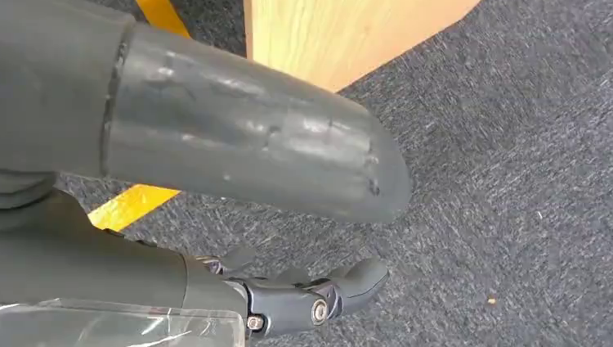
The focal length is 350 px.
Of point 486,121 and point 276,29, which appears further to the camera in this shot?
point 486,121

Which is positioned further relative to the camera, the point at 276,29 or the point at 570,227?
the point at 570,227

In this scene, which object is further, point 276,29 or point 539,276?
point 539,276

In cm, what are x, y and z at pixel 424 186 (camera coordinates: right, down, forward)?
(24.4, 2.7, 74.3)

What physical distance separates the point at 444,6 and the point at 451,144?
277mm

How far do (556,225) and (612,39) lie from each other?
0.472 metres

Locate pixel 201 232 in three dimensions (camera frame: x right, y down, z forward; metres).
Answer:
(-0.201, 0.112, 0.666)

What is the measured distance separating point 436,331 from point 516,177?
0.370 m

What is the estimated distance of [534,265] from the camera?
0.755 m

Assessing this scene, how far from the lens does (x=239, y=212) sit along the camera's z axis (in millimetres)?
679

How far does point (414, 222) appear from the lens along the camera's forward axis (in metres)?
0.731

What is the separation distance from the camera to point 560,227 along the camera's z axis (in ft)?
2.540

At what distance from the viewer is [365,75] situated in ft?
2.471

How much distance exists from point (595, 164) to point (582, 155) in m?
0.038

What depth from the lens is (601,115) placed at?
82.5 centimetres

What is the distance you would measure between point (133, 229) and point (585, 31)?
1088 millimetres

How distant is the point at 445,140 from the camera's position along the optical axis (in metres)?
0.761

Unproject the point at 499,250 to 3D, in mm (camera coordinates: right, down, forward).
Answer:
(405, 161, 749)

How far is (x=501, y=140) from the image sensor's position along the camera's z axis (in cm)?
77.9

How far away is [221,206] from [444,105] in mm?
513

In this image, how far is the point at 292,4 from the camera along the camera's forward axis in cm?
29.6
